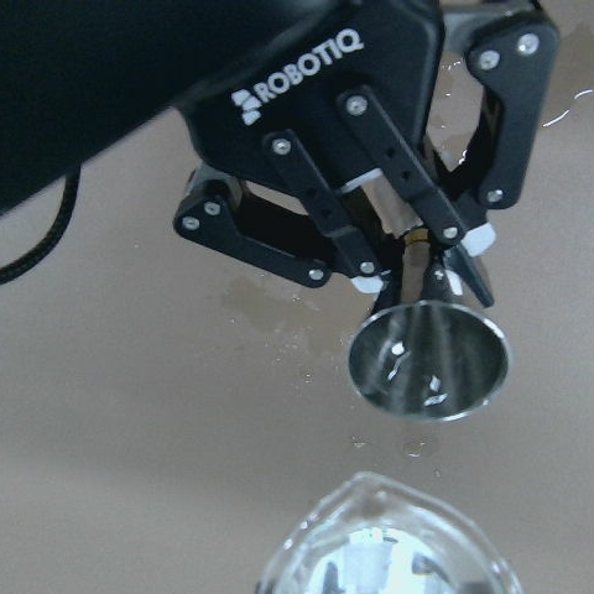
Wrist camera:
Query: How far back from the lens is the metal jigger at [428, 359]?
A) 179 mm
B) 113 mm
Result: A)
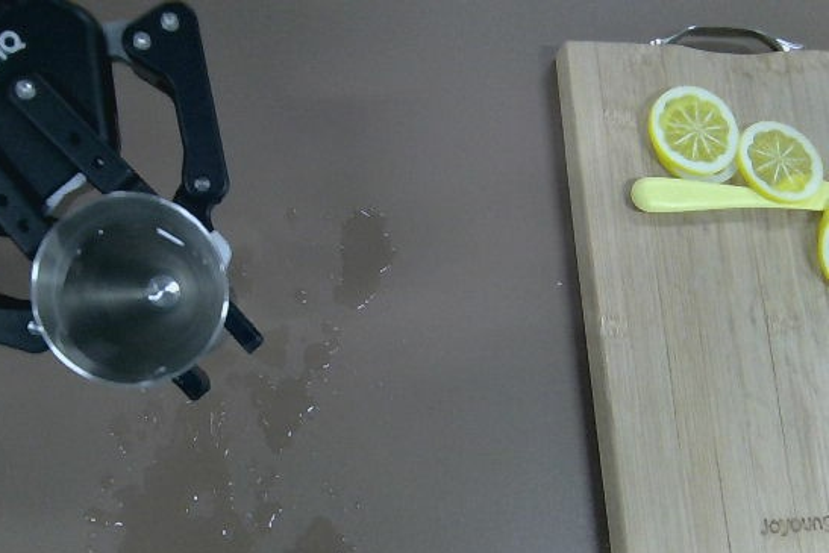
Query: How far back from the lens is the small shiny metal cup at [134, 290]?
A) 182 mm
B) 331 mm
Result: A)
